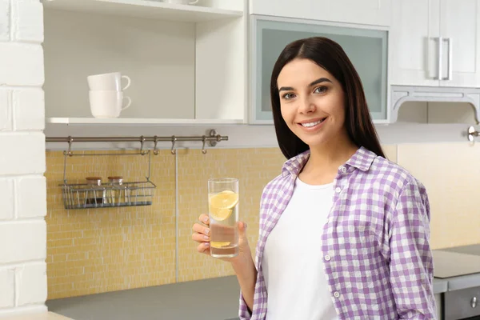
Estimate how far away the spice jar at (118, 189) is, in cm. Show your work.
Edge pixels: (116, 176), (119, 206)
Actual size ≈ 11.0 cm
Size in pixels = √((119 - 116)² + (206 - 176)²) = 30 px
Focal length ≈ 750 px
Distance from the camera = focal length · actual size / size in pixels = 750 · 11.0 / 30 = 275.0 cm
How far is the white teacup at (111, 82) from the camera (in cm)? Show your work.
Edge pixels: (87, 81), (130, 81)
Actual size ≈ 14.4 cm
Size in pixels = 130 - 87 = 43 px
Distance from the camera = focal length · actual size / size in pixels = 750 · 14.4 / 43 = 251.2 cm
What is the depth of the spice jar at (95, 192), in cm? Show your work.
Edge pixels: (96, 176), (96, 206)
Actual size ≈ 10.8 cm
Size in pixels = 206 - 176 = 30 px
Distance from the camera = focal length · actual size / size in pixels = 750 · 10.8 / 30 = 270.0 cm
